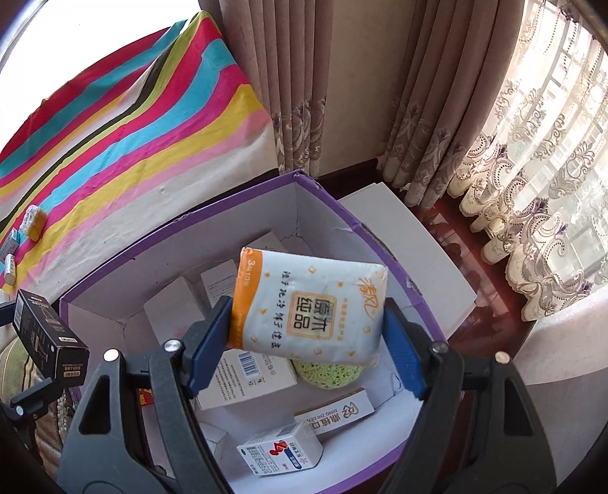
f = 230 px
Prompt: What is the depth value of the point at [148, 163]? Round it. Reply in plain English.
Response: The camera's distance to the point at [148, 163] comes out to 23 centimeters.

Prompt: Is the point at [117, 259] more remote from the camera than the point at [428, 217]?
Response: No

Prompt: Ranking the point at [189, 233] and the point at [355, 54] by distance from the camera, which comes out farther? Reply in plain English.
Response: Out of the point at [189, 233] and the point at [355, 54], the one further from the camera is the point at [355, 54].

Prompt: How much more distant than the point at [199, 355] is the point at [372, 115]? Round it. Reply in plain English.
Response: The additional distance from the camera to the point at [372, 115], beyond the point at [199, 355], is 67 centimeters.

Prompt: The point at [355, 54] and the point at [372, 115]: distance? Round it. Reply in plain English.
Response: Straight-line distance, the point at [355, 54] to the point at [372, 115]: 28 centimeters.

